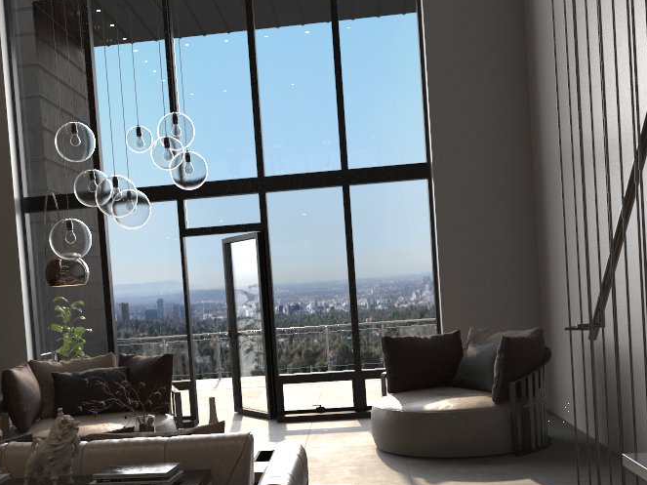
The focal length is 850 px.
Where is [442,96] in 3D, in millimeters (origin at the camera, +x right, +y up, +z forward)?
(1151, 1411, 8655)

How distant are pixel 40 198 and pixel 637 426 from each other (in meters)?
6.21

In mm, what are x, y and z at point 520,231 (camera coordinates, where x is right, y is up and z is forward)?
(1914, 90, 8561)

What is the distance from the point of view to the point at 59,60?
908 cm

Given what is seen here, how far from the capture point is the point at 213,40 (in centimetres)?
903

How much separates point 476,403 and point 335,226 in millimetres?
3017

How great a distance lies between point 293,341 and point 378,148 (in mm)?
2149

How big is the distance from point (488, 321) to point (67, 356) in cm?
440

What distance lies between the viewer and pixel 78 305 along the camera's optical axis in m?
8.95

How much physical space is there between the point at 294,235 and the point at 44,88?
3.08 m

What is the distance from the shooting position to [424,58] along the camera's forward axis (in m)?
8.75

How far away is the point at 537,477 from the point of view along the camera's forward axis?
5.59 metres

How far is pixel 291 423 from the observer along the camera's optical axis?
27.9 feet

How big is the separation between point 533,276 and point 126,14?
4953mm

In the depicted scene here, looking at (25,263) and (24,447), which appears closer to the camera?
(24,447)

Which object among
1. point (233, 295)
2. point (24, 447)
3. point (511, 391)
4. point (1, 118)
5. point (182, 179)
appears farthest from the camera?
point (233, 295)

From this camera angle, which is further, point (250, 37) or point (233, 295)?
point (233, 295)

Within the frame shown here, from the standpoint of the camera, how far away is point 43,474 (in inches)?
123

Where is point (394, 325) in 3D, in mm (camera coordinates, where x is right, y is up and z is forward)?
(730, -857, 8819)

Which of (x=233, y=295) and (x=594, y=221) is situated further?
(x=233, y=295)

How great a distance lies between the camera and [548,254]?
8.08 m

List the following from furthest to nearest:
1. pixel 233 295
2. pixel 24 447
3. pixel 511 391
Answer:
1. pixel 233 295
2. pixel 511 391
3. pixel 24 447

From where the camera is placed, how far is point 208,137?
899cm
